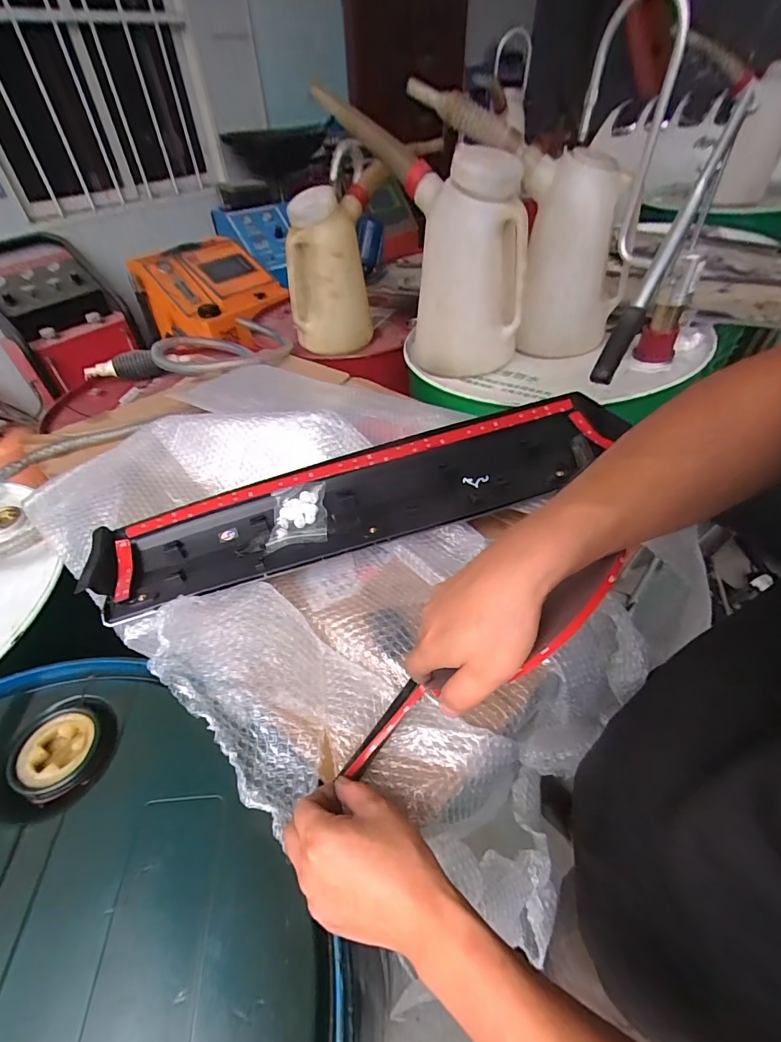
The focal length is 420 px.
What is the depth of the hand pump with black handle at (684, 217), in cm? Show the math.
Edges: (753, 94), (598, 384)
Actual size ~ 45.6 cm
Size in the image = sqrt((753 - 598)**2 + (384 - 94)**2) = 329 px
Depth = focal length * actual size / size in the image = 420 * 45.6 / 329 = 58.2 cm
